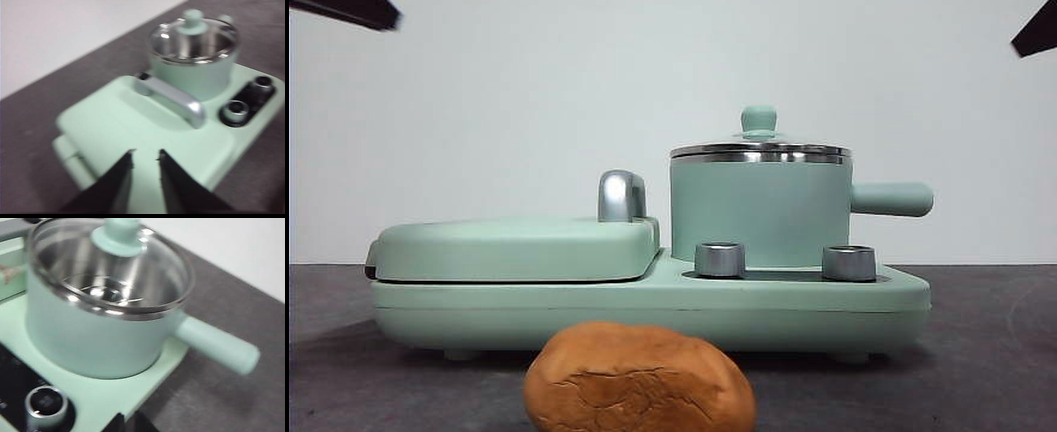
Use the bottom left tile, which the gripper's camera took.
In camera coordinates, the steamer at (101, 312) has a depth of 255 millimetres.
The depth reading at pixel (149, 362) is 327 millimetres.
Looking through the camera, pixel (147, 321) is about 269 millimetres away.
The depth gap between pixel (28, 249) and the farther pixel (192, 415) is 101 millimetres.
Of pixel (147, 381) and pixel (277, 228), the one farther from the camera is pixel (277, 228).
